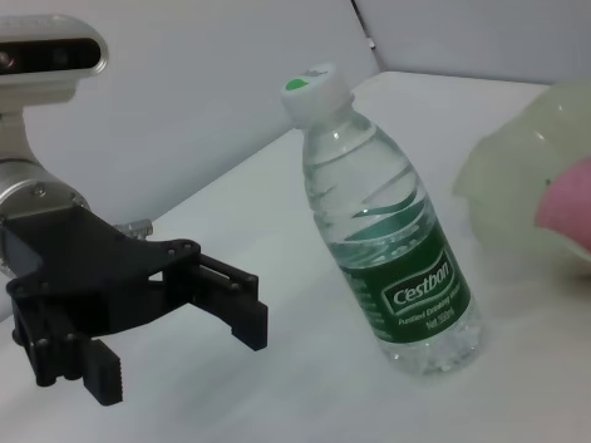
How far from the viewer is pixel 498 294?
0.460 meters

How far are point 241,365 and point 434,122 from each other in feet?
1.073

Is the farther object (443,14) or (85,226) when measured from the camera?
(443,14)

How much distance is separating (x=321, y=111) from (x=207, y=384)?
0.241 metres

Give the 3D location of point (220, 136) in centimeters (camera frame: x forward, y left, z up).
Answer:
(87.2, 8.6, 9.8)

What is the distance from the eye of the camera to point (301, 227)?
66.3cm

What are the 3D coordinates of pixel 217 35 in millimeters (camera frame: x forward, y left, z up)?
(840, 85, 203)

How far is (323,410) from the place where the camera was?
17.37 inches

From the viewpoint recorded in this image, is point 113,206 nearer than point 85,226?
No

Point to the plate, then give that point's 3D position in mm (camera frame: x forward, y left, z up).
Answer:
[501, 163], at (497, -132, 37)

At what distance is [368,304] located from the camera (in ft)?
1.339

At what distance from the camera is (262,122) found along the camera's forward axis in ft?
2.920

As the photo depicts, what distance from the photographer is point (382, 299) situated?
398 mm

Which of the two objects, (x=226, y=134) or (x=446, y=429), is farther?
(x=226, y=134)

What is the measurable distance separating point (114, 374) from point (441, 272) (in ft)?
0.646

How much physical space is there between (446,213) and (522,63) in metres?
0.208

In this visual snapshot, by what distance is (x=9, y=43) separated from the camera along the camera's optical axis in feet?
1.078

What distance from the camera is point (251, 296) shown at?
1.027 feet
